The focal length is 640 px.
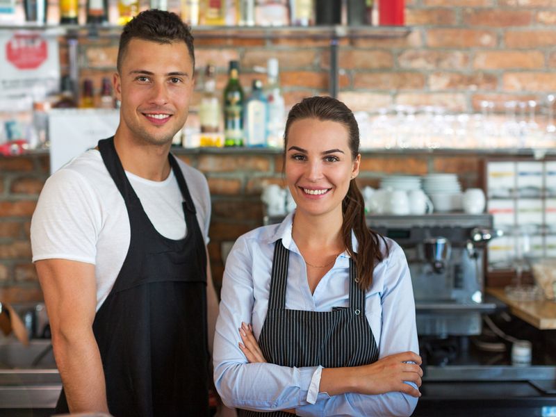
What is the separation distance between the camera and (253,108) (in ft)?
8.61

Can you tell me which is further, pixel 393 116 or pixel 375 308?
pixel 393 116

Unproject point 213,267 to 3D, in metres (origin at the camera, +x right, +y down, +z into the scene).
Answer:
(-0.28, 0.26, 2.82)

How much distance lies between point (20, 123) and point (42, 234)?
4.68ft

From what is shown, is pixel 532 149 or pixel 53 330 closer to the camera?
pixel 53 330

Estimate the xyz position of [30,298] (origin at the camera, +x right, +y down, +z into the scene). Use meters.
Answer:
(-1.09, 0.40, 2.84)

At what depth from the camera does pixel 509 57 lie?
2.85m

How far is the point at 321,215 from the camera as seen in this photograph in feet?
5.39

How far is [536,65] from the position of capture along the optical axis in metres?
2.85

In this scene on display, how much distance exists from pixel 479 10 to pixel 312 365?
6.41ft

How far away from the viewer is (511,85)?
285 centimetres

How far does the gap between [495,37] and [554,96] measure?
14.3 inches

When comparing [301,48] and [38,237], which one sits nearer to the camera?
[38,237]

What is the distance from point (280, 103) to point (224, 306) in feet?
4.21

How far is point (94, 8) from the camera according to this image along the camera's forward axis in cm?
264

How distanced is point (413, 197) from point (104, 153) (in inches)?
49.4

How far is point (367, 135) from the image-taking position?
2752 millimetres

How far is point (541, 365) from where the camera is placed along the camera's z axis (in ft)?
7.42

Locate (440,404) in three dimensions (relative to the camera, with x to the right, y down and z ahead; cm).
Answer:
(54, 65, 212)

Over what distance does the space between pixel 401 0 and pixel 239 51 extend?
0.72m

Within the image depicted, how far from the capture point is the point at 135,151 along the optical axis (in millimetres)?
1732
